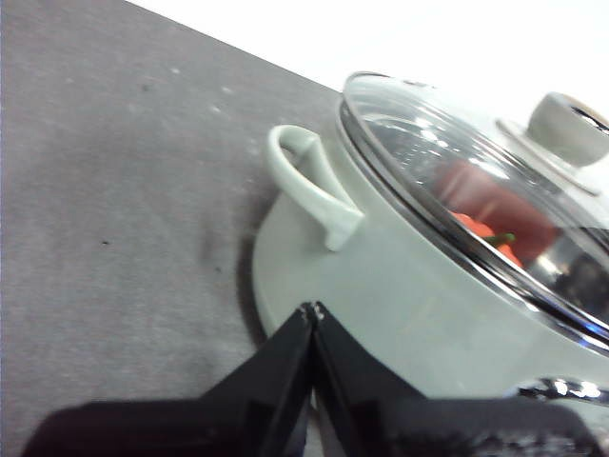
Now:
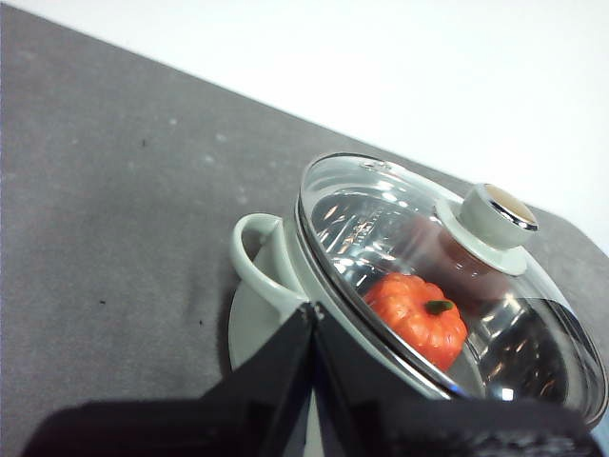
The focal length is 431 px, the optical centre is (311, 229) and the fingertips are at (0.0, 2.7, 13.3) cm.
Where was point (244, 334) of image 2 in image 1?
[275, 272]
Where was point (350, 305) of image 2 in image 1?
[420, 213]
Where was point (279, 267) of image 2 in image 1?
[324, 180]
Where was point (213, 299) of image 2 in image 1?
[230, 246]
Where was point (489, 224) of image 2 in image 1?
[568, 133]
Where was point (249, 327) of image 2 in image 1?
[283, 262]
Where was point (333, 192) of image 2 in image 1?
[373, 120]
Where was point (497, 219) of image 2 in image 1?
[579, 125]
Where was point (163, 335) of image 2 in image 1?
[177, 280]
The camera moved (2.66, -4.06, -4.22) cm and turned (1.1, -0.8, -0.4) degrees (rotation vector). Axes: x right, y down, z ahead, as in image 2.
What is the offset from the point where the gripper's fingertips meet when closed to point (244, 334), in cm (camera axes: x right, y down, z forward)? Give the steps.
Match in image 1: (275, 272)
Lens distortion: small
Without the rotation = (275, 272) rotated by (-1.1, 0.8, 0.4) degrees = (281, 280)
Disparity in y = 280 − 334 = -54 px
Pixels from centre = 280 − 229 = 51 px
Depth = (focal length × move down − pixels from centre × move ahead) / disparity = (431 × (-4.06) − 51 × (-4.22)) / (-54) = (-1749.86 − (-215.22)) / (-54) = -1534.64 / (-54) = 28.4 cm
Right of the camera = (x − centre x) × depth / focal length = (244 − 311) × 28.4 / 431 = -4.4 cm
Down from the camera = (y − centre y) × depth / focal length = (334 − 229) × 28.4 / 431 = 6.9 cm
From the fingertips = (right, down, depth) − fingertips = (-4.4, 6.9, 28.4) − (0.0, 2.7, 13.3) = (-4.4, 4.2, 15.1) cm
Would closing now pinch that exact spot? no
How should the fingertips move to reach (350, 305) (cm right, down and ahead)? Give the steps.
Match in image 1: (420, 213)
Lens distortion: small
Without the rotation = (420, 213) rotated by (-1.1, 0.8, 0.4) degrees = (426, 222)
Disparity in y = 222 − 305 = -83 px
Pixels from centre = 222 − 229 = -7 px
Depth = (focal length × move down − pixels from centre × move ahead) / disparity = (431 × (-4.06) − (-7) × (-4.22)) / (-83) = (-1749.86 − 29.54) / (-83) = -1779.4 / (-83) = 21.4 cm
Right of the camera = (x − centre x) × depth / focal length = (350 − 311) × 21.4 / 431 = 1.9 cm
Down from the camera = (y − centre y) × depth / focal length = (305 − 229) × 21.4 / 431 = 3.8 cm
From the fingertips = (right, down, depth) − fingertips = (1.9, 3.8, 21.4) − (0.0, 2.7, 13.3) = (1.9, 1.1, 8.1) cm
Would closing now pinch that exact spot? no
